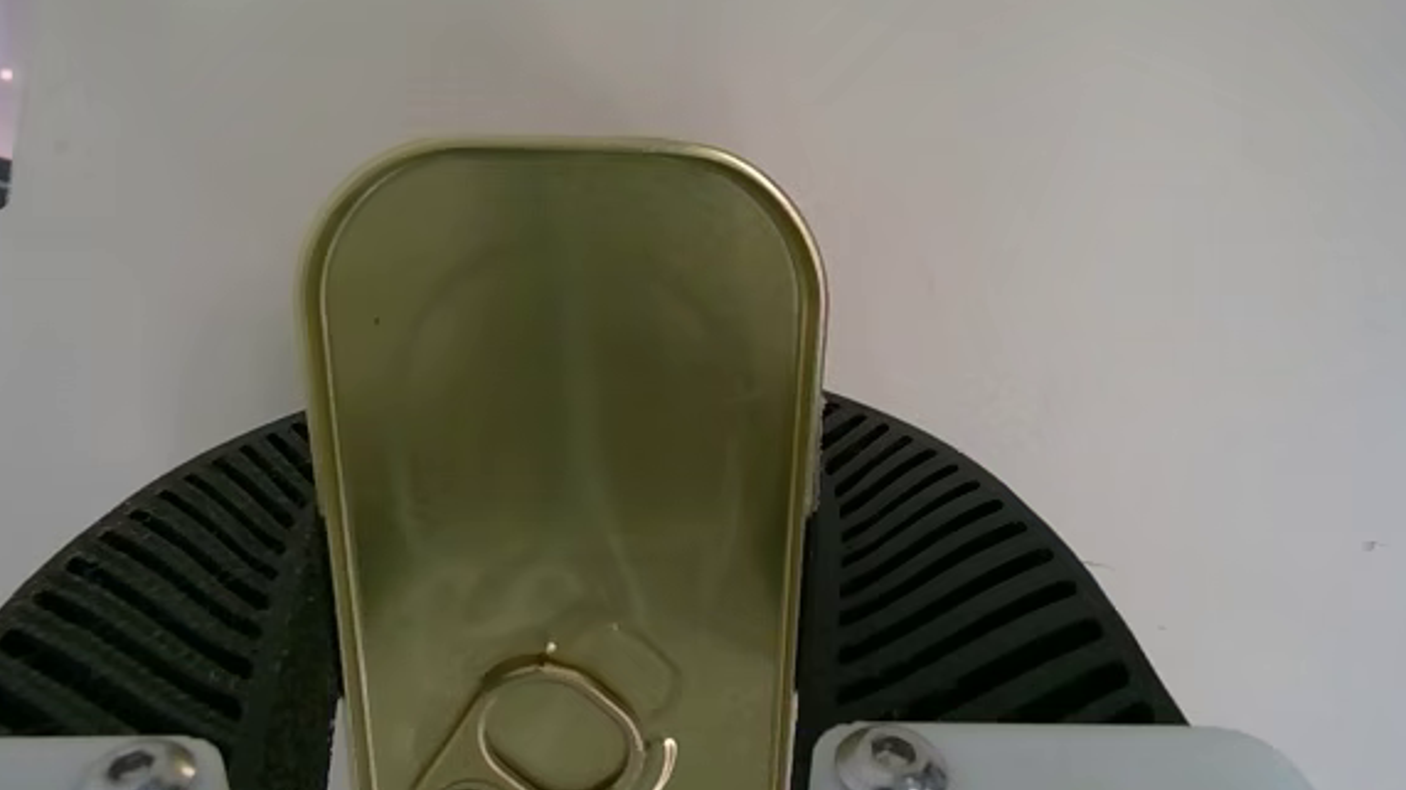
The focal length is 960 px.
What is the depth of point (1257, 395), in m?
0.181
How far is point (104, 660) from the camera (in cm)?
8.3
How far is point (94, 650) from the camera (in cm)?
8.5
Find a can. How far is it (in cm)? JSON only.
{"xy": [570, 513], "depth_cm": 10.8}
